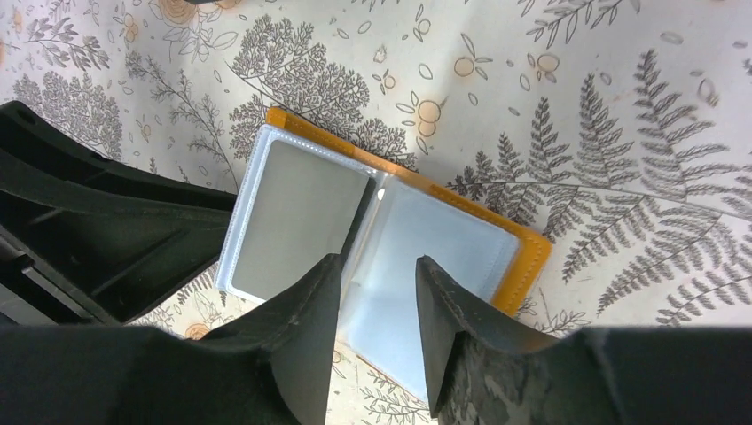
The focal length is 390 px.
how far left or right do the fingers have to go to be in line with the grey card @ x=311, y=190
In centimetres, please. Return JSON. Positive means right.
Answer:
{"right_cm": -3.2}
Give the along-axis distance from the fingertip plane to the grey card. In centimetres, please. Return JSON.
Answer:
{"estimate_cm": 4.7}
